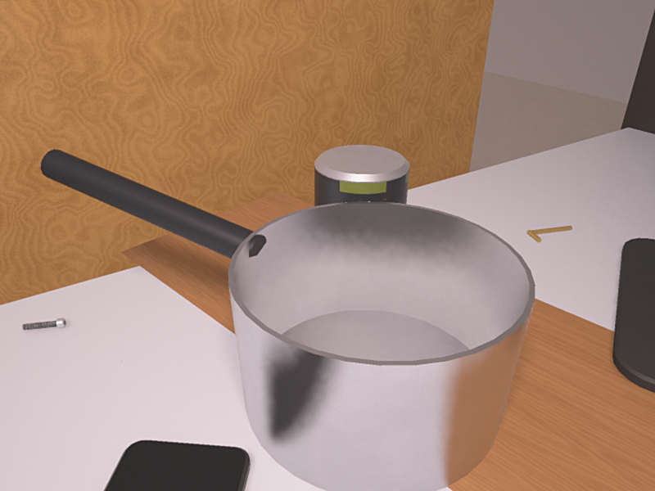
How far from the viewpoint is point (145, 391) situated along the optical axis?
0.34 m

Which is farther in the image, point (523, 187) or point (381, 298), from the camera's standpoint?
point (523, 187)

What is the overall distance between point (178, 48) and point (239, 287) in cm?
54.6

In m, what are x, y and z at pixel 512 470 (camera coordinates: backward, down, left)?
(-0.292, 0.125, -0.102)

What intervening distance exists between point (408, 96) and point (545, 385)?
76.2cm

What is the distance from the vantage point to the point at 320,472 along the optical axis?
27.5 centimetres

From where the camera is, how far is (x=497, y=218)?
56.6 centimetres

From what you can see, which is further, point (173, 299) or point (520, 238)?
point (520, 238)

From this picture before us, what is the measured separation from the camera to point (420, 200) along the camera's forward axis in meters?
0.61

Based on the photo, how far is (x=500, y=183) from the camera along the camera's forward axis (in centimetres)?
65.1

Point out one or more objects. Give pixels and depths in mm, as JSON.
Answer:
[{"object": "pot", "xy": [363, 310], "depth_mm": 415}, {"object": "bolt", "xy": [46, 324], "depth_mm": 396}, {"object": "hex key", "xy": [538, 239], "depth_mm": 519}]

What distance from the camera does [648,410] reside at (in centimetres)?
33.1

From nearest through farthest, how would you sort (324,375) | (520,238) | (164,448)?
(324,375), (164,448), (520,238)

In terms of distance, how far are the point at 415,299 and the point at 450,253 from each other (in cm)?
5.2

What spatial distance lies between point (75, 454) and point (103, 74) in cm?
55.1

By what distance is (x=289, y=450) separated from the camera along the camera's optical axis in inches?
11.05

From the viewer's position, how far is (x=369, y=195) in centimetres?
38.4

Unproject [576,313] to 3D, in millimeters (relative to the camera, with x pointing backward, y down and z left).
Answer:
(-419, 54, -198)
